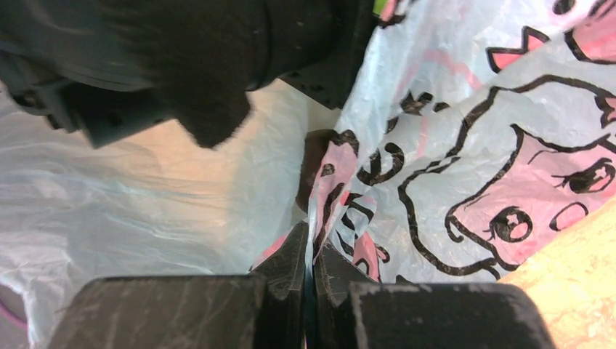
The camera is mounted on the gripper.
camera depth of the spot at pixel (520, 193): 22.9 cm
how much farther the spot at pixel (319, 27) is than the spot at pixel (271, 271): 3.8 cm
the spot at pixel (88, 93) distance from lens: 9.4 cm
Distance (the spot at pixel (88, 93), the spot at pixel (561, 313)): 29.2 cm
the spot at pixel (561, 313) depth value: 21.5 cm
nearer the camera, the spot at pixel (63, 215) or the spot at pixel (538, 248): the spot at pixel (538, 248)
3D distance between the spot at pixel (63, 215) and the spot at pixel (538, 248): 38.1 cm
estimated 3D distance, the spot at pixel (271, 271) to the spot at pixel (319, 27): 9.5 cm
